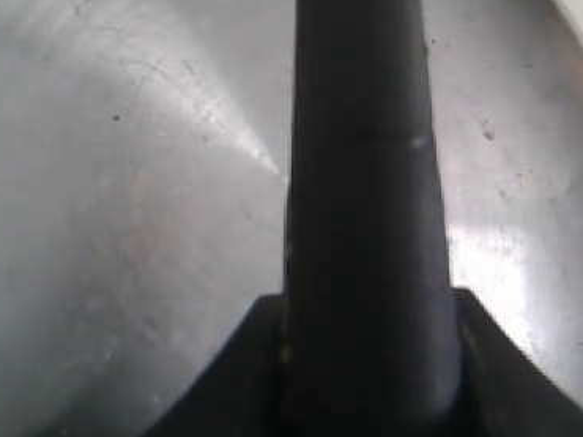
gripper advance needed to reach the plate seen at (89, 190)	3 cm.
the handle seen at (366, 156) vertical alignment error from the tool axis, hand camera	4 cm up.
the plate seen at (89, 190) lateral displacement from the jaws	5 cm left.
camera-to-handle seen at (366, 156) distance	9 cm.
